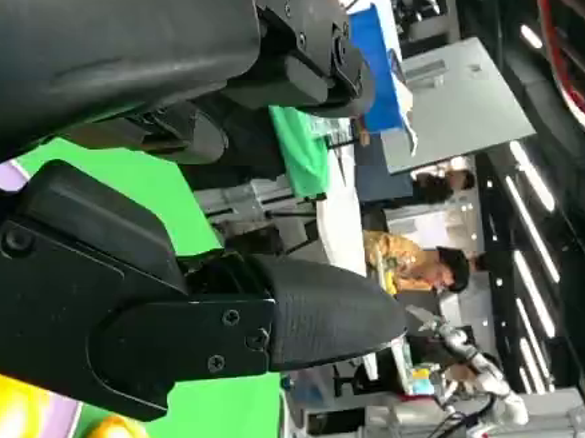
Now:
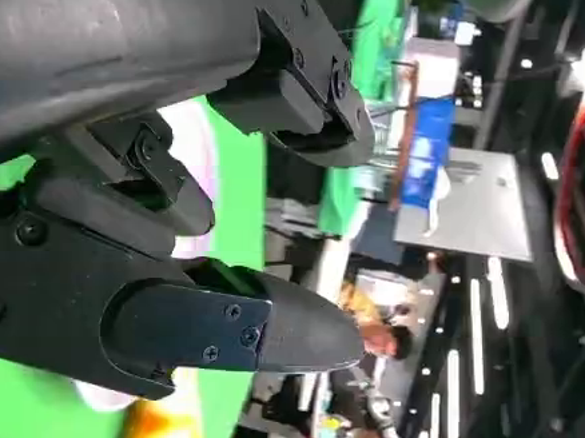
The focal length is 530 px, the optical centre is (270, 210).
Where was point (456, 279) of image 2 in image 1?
[489, 184]
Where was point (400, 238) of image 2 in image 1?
[394, 168]
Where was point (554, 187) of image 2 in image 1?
[545, 54]
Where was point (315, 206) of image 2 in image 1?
[284, 174]
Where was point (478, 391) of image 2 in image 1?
[556, 280]
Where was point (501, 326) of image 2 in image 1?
[551, 209]
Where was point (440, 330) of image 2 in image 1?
[495, 238]
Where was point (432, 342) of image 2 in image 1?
[492, 252]
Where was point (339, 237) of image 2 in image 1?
[324, 195]
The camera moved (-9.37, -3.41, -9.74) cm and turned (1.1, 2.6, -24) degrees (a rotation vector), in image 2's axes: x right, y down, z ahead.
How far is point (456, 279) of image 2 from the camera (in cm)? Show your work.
Match in image 1: (489, 184)
Lens distortion: small
Without the rotation = (489, 184) rotated by (-1.1, -2.6, 24) degrees = (452, 279)
Disparity in x = 452 - 456 = -4 px, too small to triangulate
Depth ≈ 566.8 cm
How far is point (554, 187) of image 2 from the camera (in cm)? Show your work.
Match in image 1: (545, 54)
Lens distortion: small
Without the rotation = (545, 54) rotated by (-1.1, -2.6, 24) degrees = (551, 185)
Disparity in x = 551 - 554 = -3 px, too small to triangulate
Depth ≈ 569.5 cm
